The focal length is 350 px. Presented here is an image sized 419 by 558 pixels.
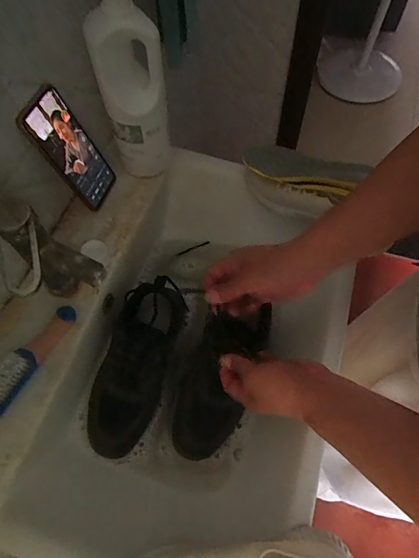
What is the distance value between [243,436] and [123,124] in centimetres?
48.5

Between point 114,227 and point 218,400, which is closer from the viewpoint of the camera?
point 218,400

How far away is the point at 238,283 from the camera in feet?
1.285

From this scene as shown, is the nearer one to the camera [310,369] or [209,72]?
[310,369]

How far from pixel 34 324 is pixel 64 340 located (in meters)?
0.054

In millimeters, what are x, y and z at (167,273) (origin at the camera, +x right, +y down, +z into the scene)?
(-76, -10, 632)

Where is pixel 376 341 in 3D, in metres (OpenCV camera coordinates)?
(0.261, 0.098, 0.543)

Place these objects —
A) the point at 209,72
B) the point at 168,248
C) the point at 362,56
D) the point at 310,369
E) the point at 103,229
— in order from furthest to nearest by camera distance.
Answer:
1. the point at 362,56
2. the point at 209,72
3. the point at 168,248
4. the point at 103,229
5. the point at 310,369

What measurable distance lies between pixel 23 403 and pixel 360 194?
463mm

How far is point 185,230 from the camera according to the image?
0.651 metres

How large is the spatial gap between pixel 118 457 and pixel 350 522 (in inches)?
38.90

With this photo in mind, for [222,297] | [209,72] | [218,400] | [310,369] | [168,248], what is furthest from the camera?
[209,72]

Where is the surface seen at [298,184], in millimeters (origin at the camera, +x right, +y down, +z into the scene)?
(129, -137, 507)

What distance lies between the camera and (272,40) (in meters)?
0.878

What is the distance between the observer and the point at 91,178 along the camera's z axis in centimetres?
54.1

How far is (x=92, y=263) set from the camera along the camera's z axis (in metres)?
0.408

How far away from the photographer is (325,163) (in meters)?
0.529

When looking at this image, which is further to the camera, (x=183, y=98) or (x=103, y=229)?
(x=183, y=98)

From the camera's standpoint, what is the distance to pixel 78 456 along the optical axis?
0.492 metres

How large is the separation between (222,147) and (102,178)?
2.456 feet

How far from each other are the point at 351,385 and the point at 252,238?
15.62 inches

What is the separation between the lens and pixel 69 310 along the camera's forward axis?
490 millimetres

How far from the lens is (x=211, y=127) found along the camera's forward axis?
1.115m
